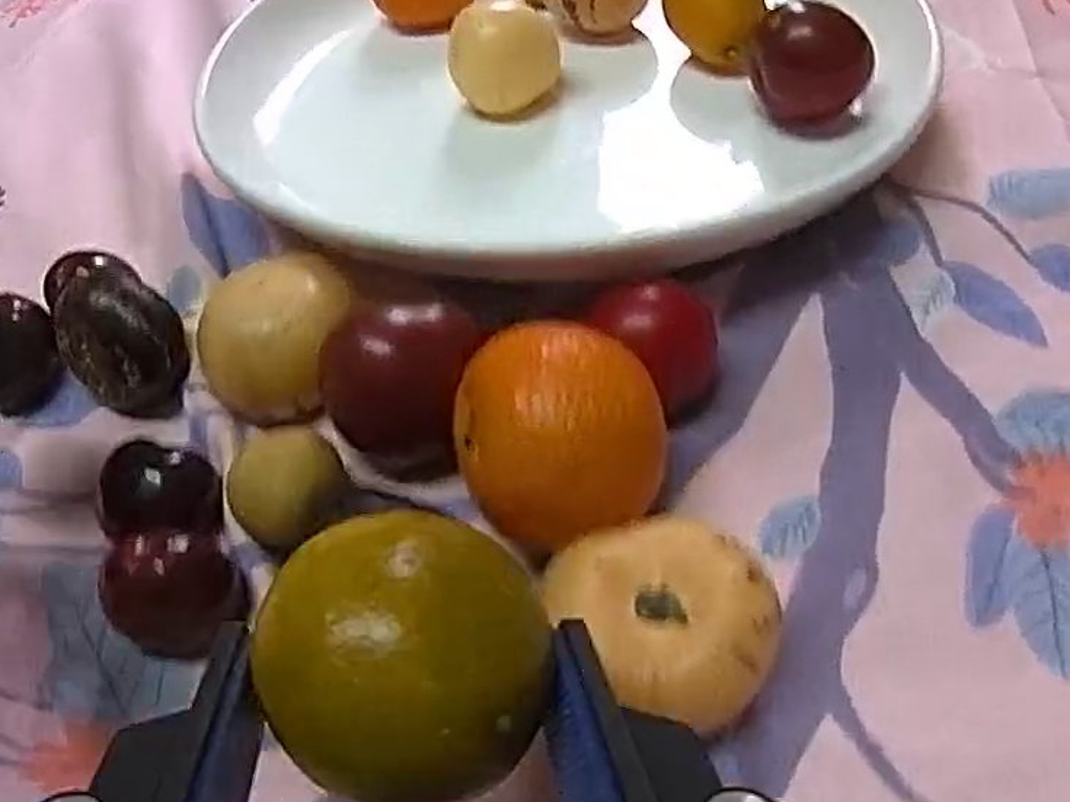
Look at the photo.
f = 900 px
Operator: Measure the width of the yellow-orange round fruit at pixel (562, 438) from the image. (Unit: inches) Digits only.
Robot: 1.6
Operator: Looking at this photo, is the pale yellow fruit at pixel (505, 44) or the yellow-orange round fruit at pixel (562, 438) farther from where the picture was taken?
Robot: pale yellow fruit
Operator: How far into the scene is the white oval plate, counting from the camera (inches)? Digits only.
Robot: 12.2
